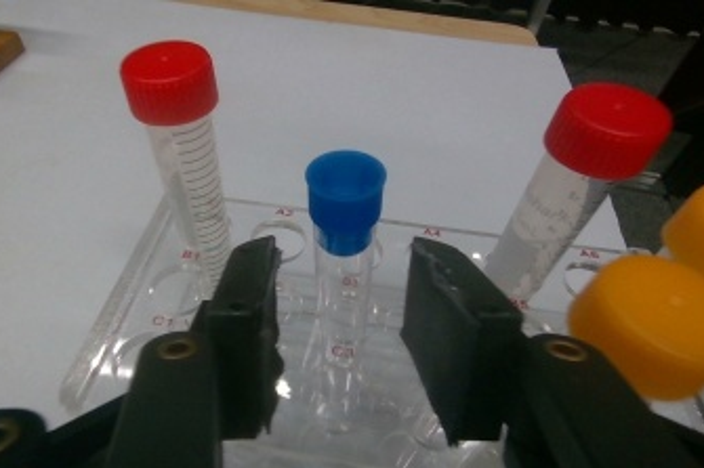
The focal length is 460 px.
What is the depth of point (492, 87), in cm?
34.8
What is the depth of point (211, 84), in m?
0.10
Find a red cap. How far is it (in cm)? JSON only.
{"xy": [167, 72], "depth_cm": 9.9}
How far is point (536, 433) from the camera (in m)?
0.06
